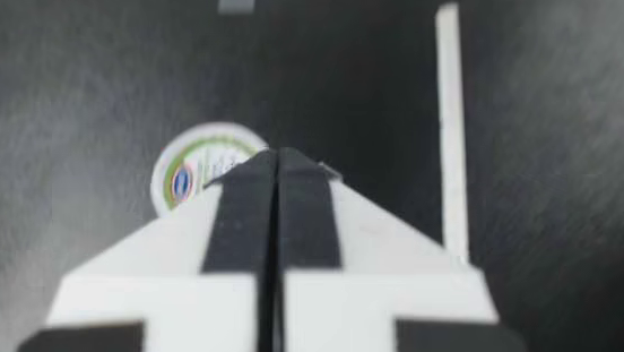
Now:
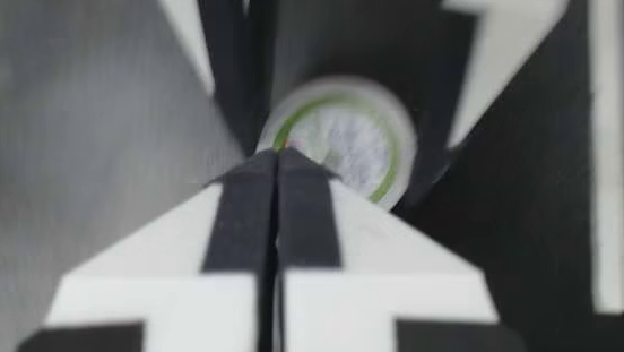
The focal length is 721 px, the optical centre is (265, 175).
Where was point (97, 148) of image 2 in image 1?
[38, 163]
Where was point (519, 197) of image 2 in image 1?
[389, 203]
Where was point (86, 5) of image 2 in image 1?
[34, 44]
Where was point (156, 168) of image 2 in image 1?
[89, 179]
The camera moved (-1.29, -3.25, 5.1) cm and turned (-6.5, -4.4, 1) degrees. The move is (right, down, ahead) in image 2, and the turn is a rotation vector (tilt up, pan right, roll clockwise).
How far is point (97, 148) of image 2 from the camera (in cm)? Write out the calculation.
Same point in image 1: (38, 163)
Lens distortion: small
Without the rotation = (38, 163) rotated by (6.5, 4.4, -1) degrees = (95, 85)
Parallax in y = 85 - 148 = -63 px
Pixels from centre = 85 - 175 = -90 px
Depth = (focal length · move down - pixels from centre · move ahead) / parallax = (721 · (-3.25) - (-90) · 5.1) / (-63) = (-2343.25 - (-459)) / (-63) = -1884.25 / (-63) = 29.9 cm
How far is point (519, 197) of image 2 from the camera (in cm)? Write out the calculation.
Same point in image 1: (389, 203)
Lens distortion: small
Without the rotation = (389, 203) rotated by (6.5, 4.4, -1) degrees = (447, 118)
Parallax in y = 118 - 197 = -79 px
Pixels from centre = 118 - 175 = -57 px
Depth = (focal length · move down - pixels from centre · move ahead) / parallax = (721 · (-3.25) - (-57) · 5.1) / (-79) = (-2343.25 - (-290.7)) / (-79) = -2052.55 / (-79) = 26.0 cm
